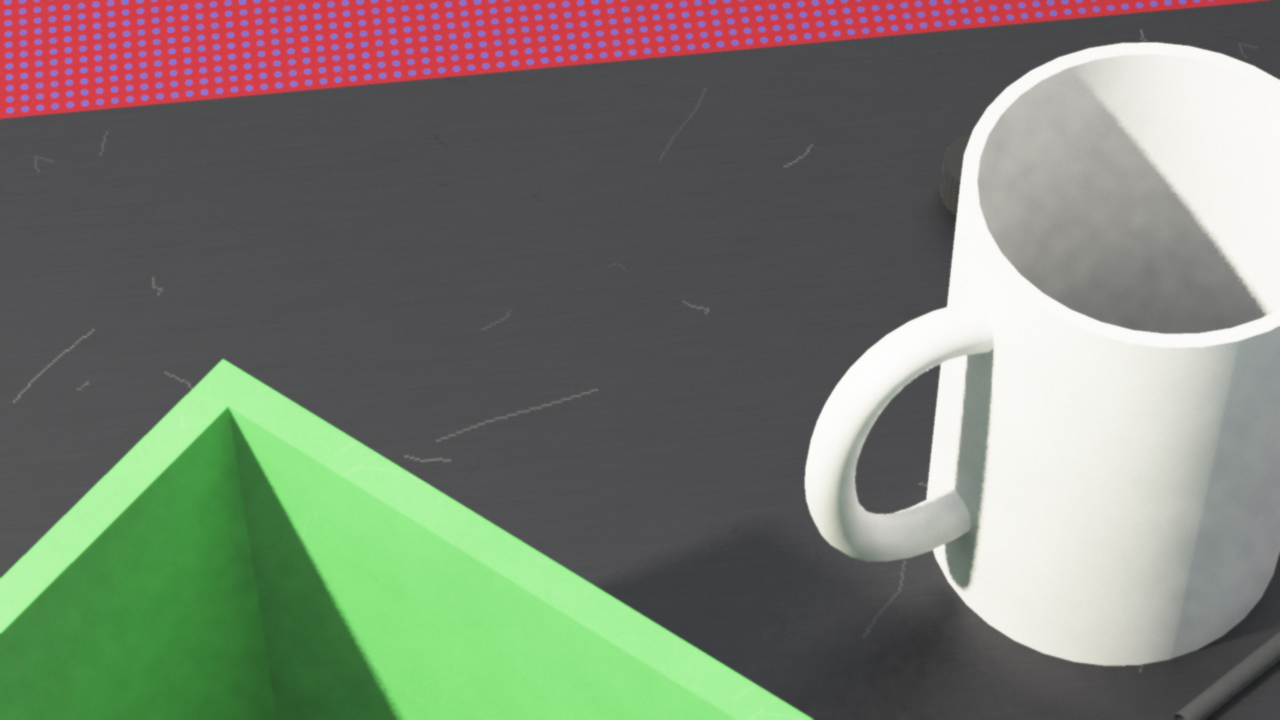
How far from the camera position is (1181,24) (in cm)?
86.6

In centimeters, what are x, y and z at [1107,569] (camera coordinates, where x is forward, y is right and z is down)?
(72.6, 9.5, 4.3)

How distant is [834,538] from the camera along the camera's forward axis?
0.723 metres

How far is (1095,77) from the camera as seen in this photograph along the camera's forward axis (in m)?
0.715

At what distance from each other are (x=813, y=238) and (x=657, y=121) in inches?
2.01

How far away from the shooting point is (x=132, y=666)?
0.665m

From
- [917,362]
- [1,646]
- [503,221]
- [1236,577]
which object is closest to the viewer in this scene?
[1,646]

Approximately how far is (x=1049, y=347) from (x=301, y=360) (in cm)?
19.9

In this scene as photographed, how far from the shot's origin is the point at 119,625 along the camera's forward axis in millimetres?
652

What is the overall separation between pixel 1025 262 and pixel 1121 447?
74 mm

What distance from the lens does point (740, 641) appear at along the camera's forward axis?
758 millimetres

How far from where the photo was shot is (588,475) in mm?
784

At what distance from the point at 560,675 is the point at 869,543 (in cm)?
11.3

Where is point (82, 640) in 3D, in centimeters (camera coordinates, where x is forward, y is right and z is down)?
(64.3, -10.1, 5.1)

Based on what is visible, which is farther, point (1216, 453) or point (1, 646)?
point (1216, 453)

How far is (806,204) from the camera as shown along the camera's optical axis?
0.832m

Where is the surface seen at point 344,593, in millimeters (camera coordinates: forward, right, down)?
(669, -56, 44)

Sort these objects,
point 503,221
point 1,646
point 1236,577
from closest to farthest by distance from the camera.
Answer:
point 1,646 < point 1236,577 < point 503,221

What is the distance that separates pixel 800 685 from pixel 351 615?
11.9 centimetres

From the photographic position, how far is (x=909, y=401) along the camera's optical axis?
797 millimetres

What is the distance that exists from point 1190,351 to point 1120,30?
0.698 ft
